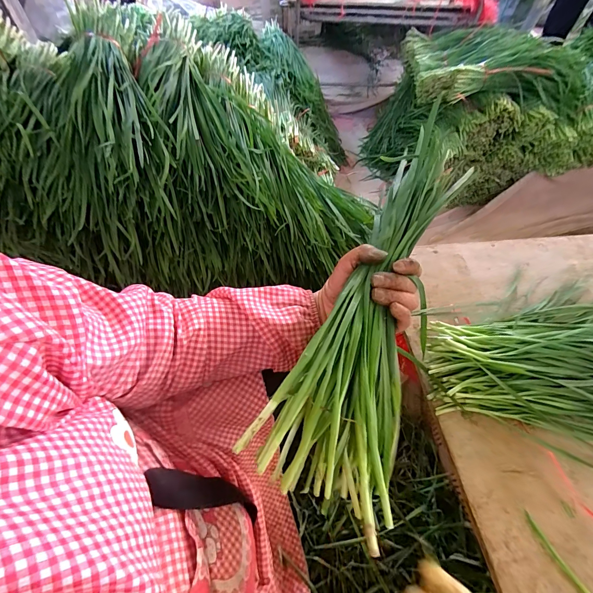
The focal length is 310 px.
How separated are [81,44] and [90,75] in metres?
0.13

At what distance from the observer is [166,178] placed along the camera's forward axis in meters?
0.53

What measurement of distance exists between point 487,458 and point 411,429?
368 mm

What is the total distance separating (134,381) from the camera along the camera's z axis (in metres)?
0.27

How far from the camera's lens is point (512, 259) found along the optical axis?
0.57 m

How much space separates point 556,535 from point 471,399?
15.6cm

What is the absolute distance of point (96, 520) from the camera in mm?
160

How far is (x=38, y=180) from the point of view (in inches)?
19.63

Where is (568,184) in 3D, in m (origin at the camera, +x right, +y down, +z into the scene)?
(0.967, -0.398, 1.111)

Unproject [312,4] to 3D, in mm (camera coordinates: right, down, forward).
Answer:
(66, -1169, 1254)

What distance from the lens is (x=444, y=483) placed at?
1.987 ft

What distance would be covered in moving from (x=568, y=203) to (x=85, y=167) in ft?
4.90

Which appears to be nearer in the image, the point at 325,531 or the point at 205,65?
the point at 325,531

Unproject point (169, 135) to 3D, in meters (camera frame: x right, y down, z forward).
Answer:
(-0.217, -0.275, 0.534)

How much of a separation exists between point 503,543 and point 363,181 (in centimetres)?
123.4

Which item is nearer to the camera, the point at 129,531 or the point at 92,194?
the point at 129,531

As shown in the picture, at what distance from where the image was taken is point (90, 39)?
568mm

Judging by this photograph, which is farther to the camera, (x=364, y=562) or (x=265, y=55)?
(x=265, y=55)

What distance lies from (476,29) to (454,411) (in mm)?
1464

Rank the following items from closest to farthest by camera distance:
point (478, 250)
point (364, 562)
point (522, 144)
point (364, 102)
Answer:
1. point (364, 562)
2. point (478, 250)
3. point (522, 144)
4. point (364, 102)

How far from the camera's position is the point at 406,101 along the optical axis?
1.26 meters

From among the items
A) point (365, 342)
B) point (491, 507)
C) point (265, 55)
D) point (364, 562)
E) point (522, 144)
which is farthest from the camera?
point (265, 55)

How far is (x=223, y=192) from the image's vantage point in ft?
1.87
